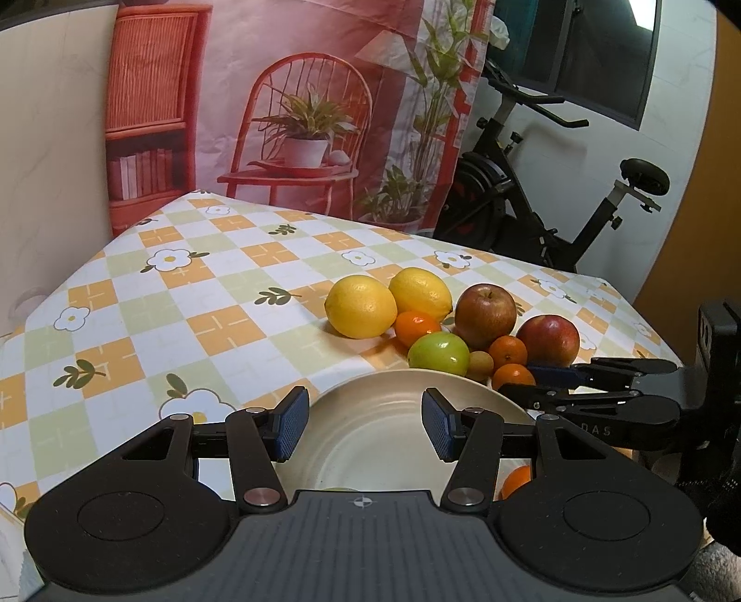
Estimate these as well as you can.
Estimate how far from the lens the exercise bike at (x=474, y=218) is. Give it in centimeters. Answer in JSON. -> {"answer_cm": 141.3}
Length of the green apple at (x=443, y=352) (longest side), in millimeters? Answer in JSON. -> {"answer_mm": 48}
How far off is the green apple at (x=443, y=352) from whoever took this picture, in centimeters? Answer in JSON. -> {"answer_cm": 26.2}
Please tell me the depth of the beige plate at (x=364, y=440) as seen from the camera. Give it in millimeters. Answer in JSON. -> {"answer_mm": 215}
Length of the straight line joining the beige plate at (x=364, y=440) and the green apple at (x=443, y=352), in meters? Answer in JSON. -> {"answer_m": 0.093}
